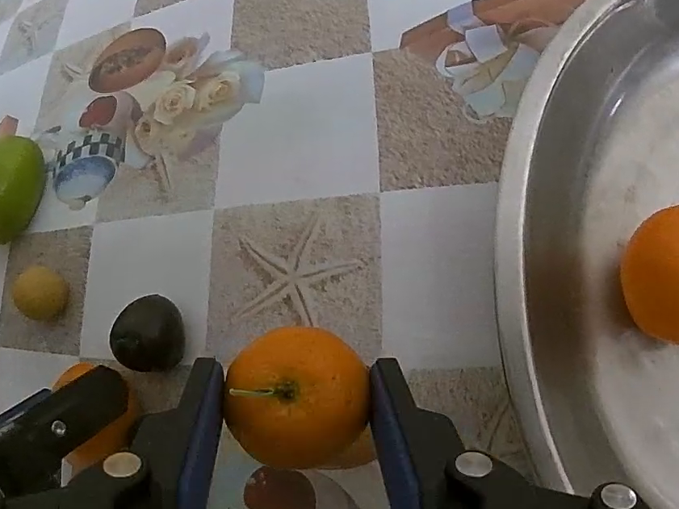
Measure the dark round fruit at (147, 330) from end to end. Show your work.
True span ≈ 2.8 cm
Edge pixels: (147, 296), (147, 371)
Apparent span = 371 − 296 = 75 px
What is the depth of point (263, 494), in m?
0.158
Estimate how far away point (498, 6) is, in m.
0.173
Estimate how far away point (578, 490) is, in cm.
9.9
